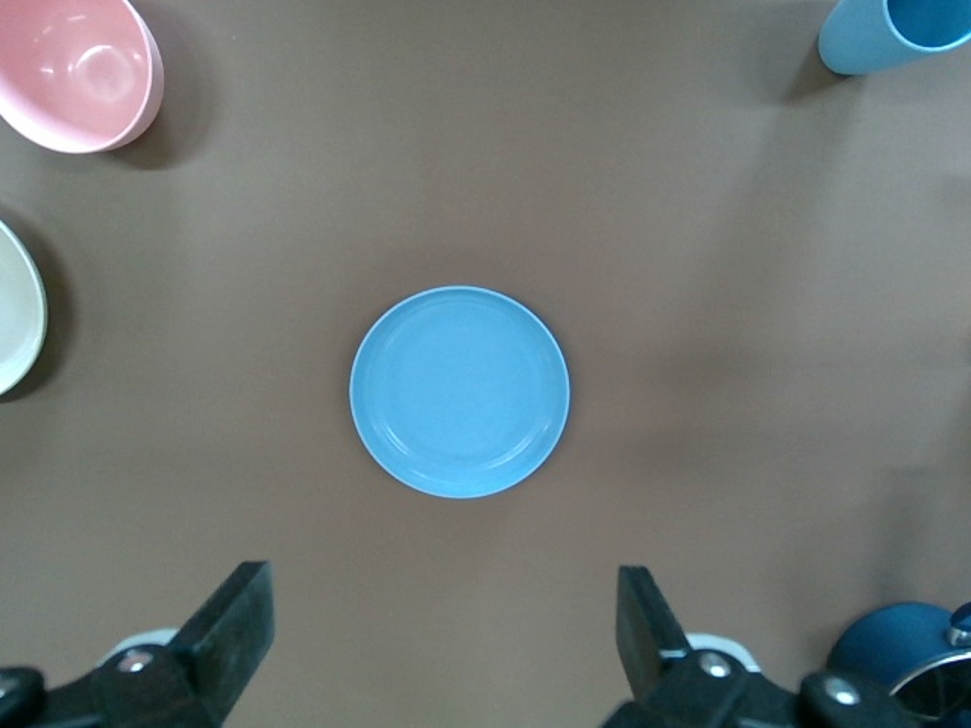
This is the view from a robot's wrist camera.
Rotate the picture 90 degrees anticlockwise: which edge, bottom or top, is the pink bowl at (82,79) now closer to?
Bottom.

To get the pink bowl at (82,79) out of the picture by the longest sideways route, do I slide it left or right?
Right.

